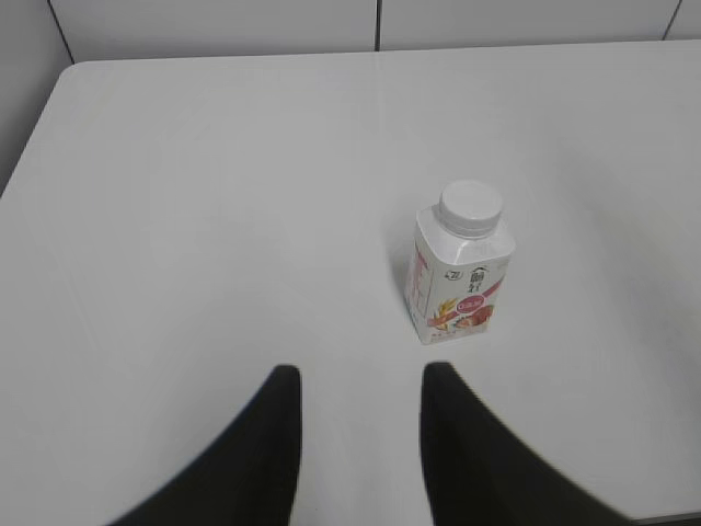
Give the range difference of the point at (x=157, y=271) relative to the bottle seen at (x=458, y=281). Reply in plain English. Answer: Around 9.7 centimeters deeper.
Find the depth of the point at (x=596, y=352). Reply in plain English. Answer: It's about 38.1 centimeters away.
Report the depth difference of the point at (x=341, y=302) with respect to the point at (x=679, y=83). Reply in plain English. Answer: Estimated -18.4 centimeters.
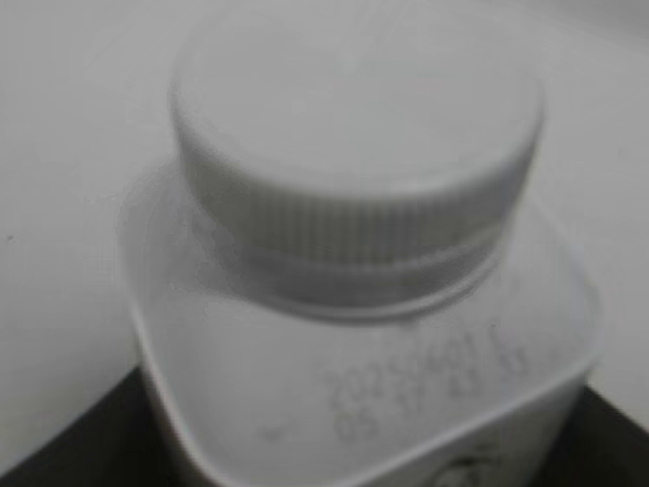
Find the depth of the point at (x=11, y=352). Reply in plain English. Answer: It's about 17.0 centimeters away.
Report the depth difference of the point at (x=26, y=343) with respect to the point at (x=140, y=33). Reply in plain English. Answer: Estimated -7.1 centimeters.
